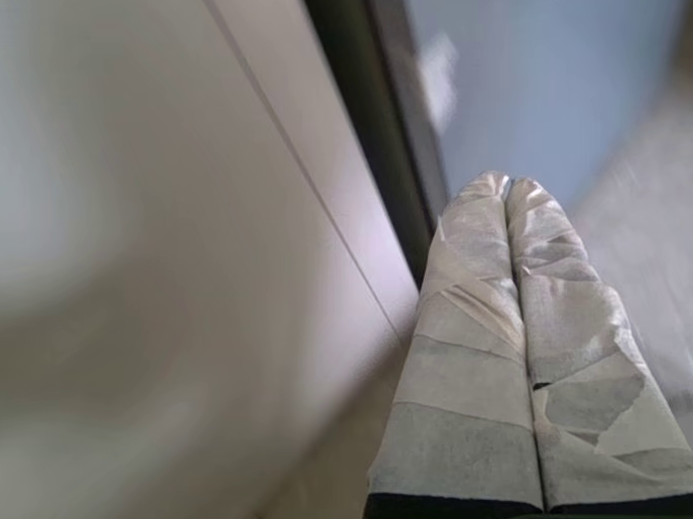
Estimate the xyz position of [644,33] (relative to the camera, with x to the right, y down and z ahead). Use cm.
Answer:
(44.3, -33.8, 91.7)

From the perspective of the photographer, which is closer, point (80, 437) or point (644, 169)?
point (80, 437)

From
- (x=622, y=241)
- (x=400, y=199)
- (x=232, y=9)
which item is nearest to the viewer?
(x=232, y=9)

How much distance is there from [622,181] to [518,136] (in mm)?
560

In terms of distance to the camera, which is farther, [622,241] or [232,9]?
[622,241]

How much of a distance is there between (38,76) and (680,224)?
111.3cm

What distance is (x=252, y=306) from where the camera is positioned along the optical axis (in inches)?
29.44

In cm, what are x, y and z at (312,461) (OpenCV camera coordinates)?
(-5.3, 34.3, 115.7)

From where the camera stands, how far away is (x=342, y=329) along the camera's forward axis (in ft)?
3.141

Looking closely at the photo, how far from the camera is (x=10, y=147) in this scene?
431 millimetres

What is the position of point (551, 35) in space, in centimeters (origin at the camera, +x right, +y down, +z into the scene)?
(22.3, -24.5, 68.6)

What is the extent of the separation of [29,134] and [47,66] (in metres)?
0.047

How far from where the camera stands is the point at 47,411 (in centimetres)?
61.5

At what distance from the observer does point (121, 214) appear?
0.530m

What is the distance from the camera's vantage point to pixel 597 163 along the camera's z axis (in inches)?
44.75

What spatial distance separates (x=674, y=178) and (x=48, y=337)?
3.641 ft

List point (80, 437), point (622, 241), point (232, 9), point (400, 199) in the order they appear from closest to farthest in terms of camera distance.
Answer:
point (232, 9) → point (80, 437) → point (400, 199) → point (622, 241)

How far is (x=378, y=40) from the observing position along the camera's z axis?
0.573 metres

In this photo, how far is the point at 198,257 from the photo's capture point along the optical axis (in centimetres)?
62.6

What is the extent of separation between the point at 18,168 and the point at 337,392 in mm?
729

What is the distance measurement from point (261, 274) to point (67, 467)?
0.844 feet

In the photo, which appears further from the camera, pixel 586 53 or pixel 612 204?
pixel 612 204

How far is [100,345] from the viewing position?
60.9cm
